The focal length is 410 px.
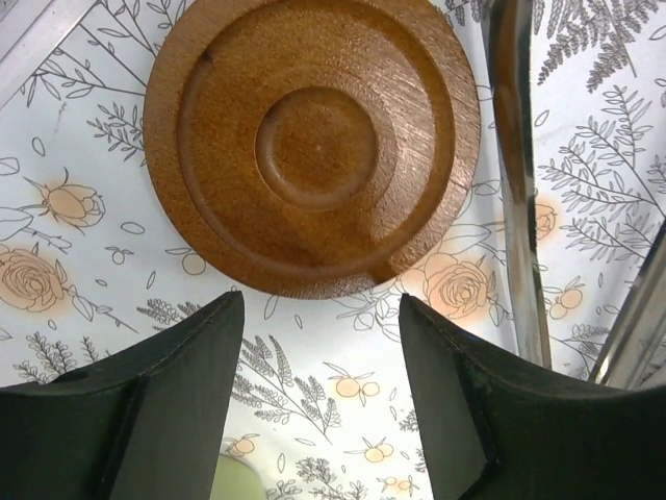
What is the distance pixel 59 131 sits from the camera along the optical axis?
5.32 inches

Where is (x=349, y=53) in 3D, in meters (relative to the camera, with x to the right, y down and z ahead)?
(0.007, -0.061, 0.125)

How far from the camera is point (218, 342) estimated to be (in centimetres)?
11.8

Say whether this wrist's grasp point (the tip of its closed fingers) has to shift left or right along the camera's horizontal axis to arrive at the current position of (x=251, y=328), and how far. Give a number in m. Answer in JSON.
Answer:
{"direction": "left", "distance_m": 0.030}

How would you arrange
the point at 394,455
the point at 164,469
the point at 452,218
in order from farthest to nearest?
the point at 394,455
the point at 452,218
the point at 164,469

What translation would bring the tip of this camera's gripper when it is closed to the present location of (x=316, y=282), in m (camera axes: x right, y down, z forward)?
(-0.002, -0.007, 0.007)

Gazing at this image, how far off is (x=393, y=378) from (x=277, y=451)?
70mm

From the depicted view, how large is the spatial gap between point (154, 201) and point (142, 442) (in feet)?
0.322

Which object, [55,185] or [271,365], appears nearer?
[55,185]

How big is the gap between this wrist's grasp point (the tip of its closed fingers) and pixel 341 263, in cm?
1.7

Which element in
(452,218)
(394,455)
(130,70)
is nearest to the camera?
(130,70)

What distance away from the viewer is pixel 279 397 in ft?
0.616

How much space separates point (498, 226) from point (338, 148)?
7.3 cm

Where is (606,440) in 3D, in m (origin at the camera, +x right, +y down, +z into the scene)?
(0.032, 0.021, 0.047)

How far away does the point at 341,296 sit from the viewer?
160 mm

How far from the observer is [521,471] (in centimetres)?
6.3

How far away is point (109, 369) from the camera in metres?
0.077

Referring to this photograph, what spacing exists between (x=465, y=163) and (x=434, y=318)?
0.200 ft

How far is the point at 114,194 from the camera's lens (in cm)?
14.5

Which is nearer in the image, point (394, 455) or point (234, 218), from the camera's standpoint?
point (234, 218)

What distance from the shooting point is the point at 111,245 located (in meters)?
0.153

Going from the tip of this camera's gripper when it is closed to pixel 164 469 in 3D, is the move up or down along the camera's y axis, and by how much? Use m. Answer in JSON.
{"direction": "down", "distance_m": 0.024}

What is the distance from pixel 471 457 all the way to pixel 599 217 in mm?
129

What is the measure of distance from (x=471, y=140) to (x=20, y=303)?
7.16 inches

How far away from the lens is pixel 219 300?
0.131 metres

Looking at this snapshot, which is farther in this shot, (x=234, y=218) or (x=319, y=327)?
(x=319, y=327)

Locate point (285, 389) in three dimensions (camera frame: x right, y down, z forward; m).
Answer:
(-0.018, 0.062, 0.186)
